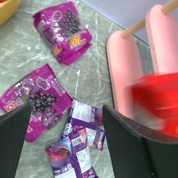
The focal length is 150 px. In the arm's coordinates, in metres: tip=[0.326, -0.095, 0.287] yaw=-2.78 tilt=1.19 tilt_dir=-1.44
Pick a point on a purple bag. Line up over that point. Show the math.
Purple bag: pixel (85, 124)
Going straight down, the gripper lands at: (17, 117)
Error right in the image ≈ 0.193 m
Error up in the image ≈ -0.013 m
Image right, in the arm's axes = (cos(yaw), sin(yaw)) = (cos(-2.78), sin(-2.78)) = (-0.935, -0.354)
Image up, in the arm's axes = (-sin(yaw), cos(yaw)) = (0.354, -0.935)
Move = error right × image right + error up × image up = 0.193 × (-0.935, -0.354) + (-0.013) × (0.354, -0.935) = (-0.185, -0.056) m
New position = tip + move = (0.326, -0.095) + (-0.185, -0.056) = (0.141, -0.151) m
Distance to move = √((-0.185)² + (-0.056)²) = 0.193 m
Lined up already (within 0.02 m)? 0.193 ≥ 0.02, so no
